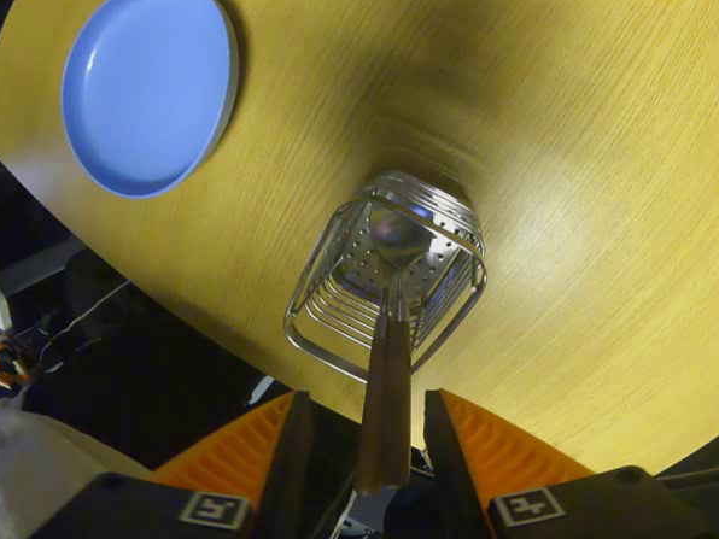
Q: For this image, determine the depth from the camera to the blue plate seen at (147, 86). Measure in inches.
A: 10.0 in
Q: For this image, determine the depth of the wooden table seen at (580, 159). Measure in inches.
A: 8.3 in
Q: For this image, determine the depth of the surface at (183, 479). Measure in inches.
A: 3.1 in
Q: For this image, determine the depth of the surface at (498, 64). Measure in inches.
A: 7.8 in
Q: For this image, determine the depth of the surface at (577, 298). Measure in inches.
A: 9.9 in
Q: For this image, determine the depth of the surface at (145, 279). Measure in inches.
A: 14.1 in
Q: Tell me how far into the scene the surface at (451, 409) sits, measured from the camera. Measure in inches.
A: 4.8 in
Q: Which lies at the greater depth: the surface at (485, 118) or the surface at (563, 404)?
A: The surface at (563, 404)
